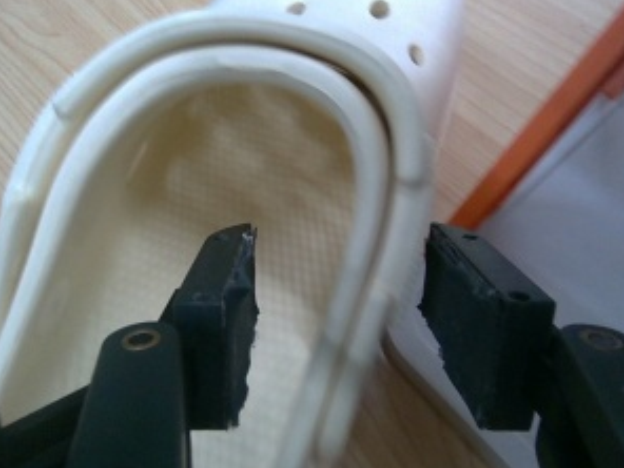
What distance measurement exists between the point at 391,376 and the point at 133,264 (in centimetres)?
9.2

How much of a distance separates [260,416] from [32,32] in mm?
220

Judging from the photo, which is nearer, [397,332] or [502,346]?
[502,346]

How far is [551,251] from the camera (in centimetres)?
16.2

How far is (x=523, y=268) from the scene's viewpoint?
0.160 metres

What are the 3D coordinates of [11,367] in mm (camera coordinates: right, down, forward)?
(-71, 32, 106)

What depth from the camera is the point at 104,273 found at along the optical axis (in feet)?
0.450

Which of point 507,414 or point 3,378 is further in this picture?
point 3,378

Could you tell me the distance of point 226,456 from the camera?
14.2cm

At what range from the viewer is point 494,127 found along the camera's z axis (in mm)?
195

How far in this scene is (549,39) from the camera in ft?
0.708

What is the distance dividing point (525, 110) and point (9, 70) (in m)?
0.241

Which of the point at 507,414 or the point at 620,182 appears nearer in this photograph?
the point at 507,414

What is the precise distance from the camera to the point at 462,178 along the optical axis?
0.185 meters

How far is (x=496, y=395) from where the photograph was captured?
0.077 meters

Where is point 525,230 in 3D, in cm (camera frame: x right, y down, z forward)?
(7.7, -0.1, 16.6)

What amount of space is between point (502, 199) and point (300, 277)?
0.238 feet

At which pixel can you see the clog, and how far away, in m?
(203, 192), 0.161 m
